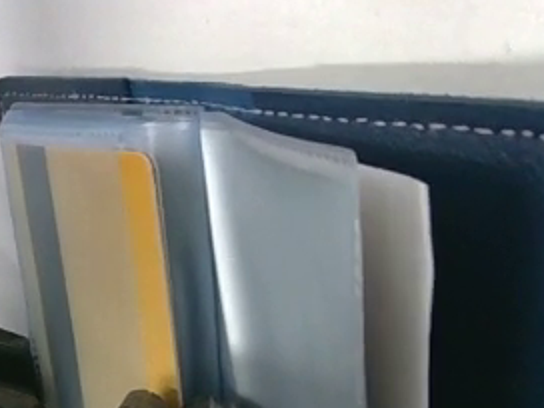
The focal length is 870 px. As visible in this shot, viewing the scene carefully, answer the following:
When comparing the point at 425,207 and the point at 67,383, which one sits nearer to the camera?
the point at 425,207

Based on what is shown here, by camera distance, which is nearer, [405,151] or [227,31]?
[405,151]

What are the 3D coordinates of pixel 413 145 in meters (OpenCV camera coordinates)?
(0.017, -0.007, 0.108)

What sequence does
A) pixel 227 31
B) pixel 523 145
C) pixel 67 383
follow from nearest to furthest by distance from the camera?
pixel 523 145
pixel 227 31
pixel 67 383

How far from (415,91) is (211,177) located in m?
0.035

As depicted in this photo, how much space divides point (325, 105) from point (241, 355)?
0.040m

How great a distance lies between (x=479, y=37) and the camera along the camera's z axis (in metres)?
0.103

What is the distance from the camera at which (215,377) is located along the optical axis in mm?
138

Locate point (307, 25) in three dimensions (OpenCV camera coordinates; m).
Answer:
(0.005, -0.025, 0.125)

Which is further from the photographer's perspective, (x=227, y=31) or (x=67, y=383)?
(x=67, y=383)

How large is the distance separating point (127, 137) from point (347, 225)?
0.159 feet

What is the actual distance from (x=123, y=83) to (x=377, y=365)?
8.2cm

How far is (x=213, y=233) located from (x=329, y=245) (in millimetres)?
27

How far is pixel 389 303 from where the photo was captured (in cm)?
10.8

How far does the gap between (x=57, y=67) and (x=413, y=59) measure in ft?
0.336

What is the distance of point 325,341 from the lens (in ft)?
0.379

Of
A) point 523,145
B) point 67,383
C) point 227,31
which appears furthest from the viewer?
point 67,383

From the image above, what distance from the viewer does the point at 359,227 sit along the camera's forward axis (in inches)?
4.32

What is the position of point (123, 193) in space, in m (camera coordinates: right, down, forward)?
(-0.025, -0.002, 0.145)

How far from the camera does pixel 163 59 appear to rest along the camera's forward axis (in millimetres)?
156

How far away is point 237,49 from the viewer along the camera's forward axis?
0.139m

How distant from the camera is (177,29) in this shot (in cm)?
15.1

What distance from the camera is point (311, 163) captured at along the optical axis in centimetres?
11.4
